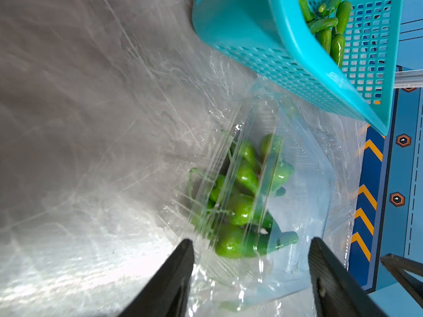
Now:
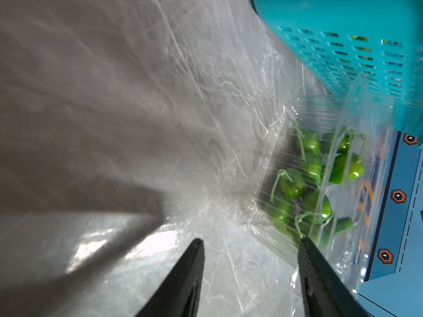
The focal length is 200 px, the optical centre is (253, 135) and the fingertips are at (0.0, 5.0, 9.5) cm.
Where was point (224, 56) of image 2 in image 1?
[171, 49]
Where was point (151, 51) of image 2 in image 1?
[107, 41]
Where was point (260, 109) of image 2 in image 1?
[211, 93]
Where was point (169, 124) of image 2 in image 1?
[124, 93]
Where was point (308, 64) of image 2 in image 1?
[256, 70]
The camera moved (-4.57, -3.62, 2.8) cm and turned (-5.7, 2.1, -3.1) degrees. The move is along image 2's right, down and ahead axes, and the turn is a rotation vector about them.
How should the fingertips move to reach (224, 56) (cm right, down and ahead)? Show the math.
In image 1: (171, 49)
Lens distortion: small
Without the rotation = (171, 49) rotated by (5.7, -2.1, 3.1) degrees = (163, 18)
Parallax in x = 163 - 224 = -61 px
Pixels from centre = 163 - 253 = -90 px
Depth = (focal length * move right - pixels from centre * move ahead) / parallax = (200 * (-4.57) - (-90) * 2.8) / (-61) = (-914 - (-252)) / (-61) = -662 / (-61) = 10.9 cm
Right of the camera: about -1.6 cm
Down from the camera: about -4.0 cm
Offset = (right, down, depth) - fingertips = (-1.6, -4.0, 10.9) - (0.0, 5.0, 9.5) = (-1.6, -9.0, 1.4) cm
Between the fingers? no
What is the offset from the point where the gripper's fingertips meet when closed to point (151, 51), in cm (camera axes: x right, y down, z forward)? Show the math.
In image 1: (107, 41)
Lens distortion: small
Without the rotation = (107, 41) rotated by (5.7, -2.1, 3.1) degrees = (93, 3)
Parallax in x = 93 - 151 = -58 px
Pixels from centre = 93 - 253 = -160 px
Depth = (focal length * move right - pixels from centre * move ahead) / parallax = (200 * (-4.57) - (-160) * 2.8) / (-58) = (-914 - (-448)) / (-58) = -466 / (-58) = 8.0 cm
Right of the camera: about -4.1 cm
Down from the camera: about -3.2 cm
Offset = (right, down, depth) - fingertips = (-4.1, -3.2, 8.0) - (0.0, 5.0, 9.5) = (-4.1, -8.2, -1.5) cm
Between the fingers? no
